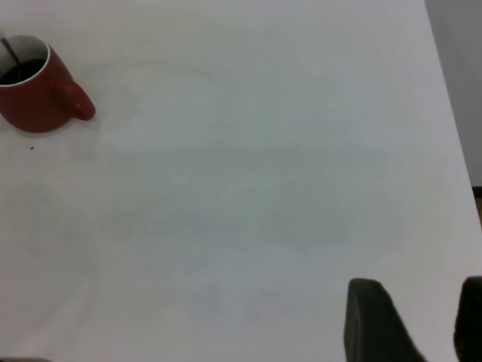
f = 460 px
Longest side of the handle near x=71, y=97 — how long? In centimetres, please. 6
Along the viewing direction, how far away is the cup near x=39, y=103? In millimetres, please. 536
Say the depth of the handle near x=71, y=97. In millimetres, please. 536
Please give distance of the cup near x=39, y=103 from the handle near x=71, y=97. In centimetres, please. 4
